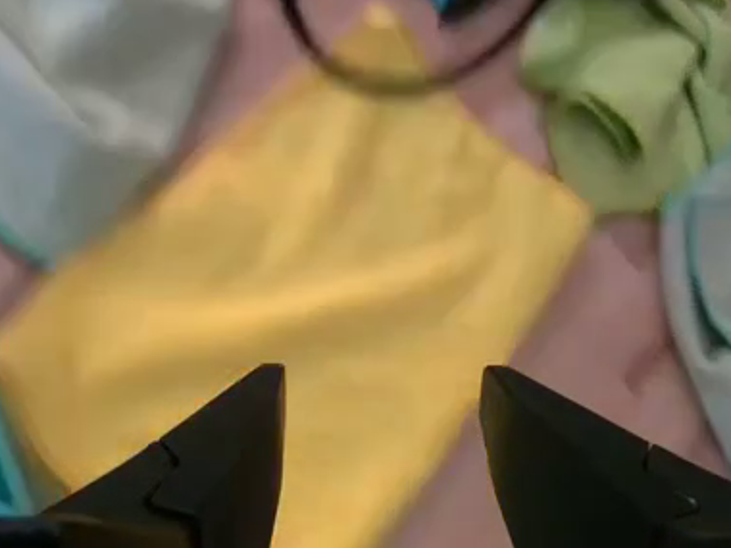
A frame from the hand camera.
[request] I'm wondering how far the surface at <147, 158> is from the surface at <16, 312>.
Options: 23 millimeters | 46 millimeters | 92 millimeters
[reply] 92 millimeters
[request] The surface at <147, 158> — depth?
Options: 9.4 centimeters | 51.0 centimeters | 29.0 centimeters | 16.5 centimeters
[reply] 29.0 centimeters
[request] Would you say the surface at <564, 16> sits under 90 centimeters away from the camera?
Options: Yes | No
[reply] Yes
